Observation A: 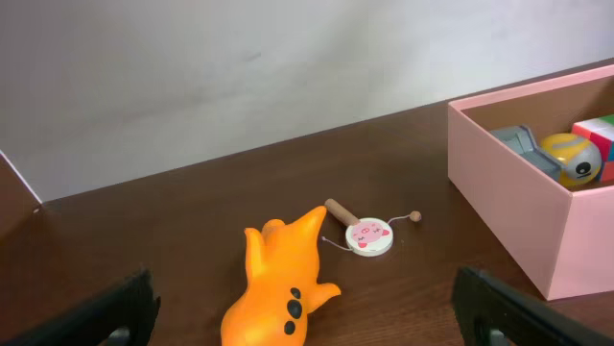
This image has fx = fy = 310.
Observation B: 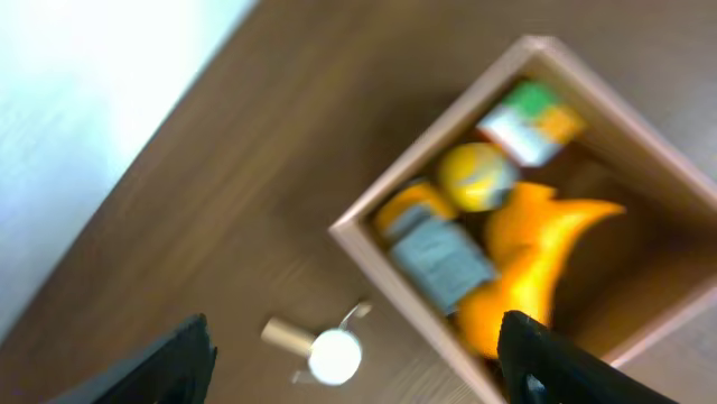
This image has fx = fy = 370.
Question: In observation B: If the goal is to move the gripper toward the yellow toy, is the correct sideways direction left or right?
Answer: right

